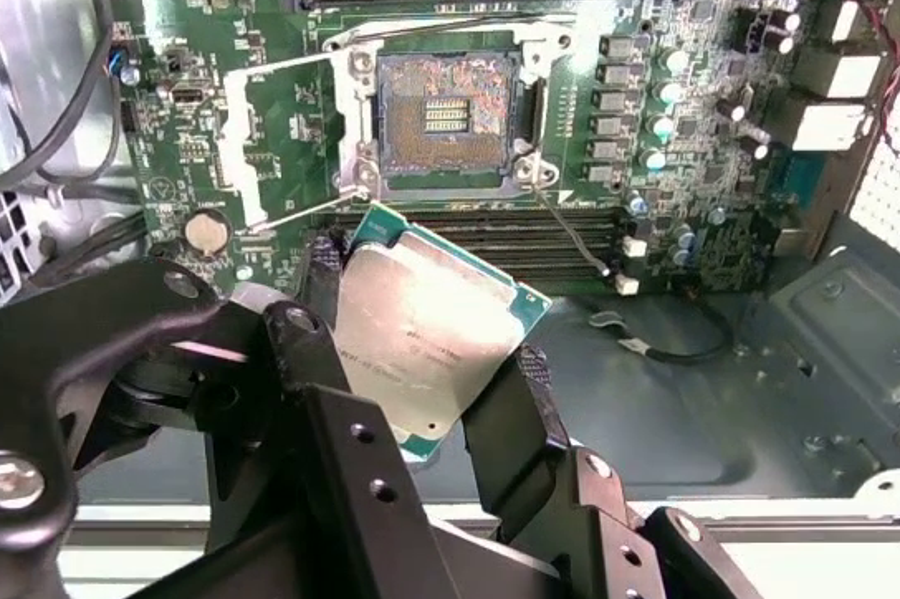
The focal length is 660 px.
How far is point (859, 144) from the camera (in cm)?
25.7
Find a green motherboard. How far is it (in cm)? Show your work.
Position in the image: (475, 103)
Edge pixels: (126, 133), (766, 133)
Span in the image = 766 − 126 = 640 px
True span ≈ 28.2 cm
Depth = focal length × true span ÷ span in the image = 660 × 28.2 ÷ 640 = 29.1 cm
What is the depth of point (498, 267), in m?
0.32
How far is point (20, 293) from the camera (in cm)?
31.8
